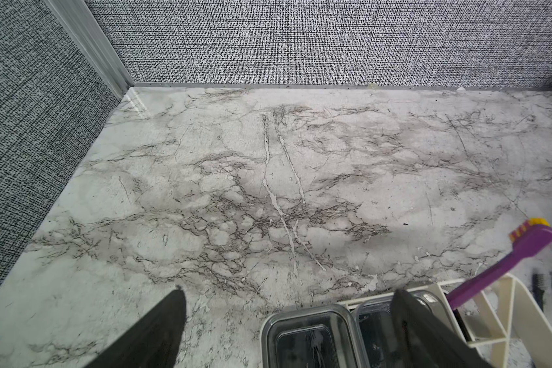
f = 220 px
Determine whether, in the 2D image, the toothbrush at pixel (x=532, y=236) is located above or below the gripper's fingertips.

Above

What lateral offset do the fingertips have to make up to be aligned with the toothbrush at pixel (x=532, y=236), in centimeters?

Right 16.7 centimeters

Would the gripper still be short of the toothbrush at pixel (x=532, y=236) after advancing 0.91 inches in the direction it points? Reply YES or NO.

YES

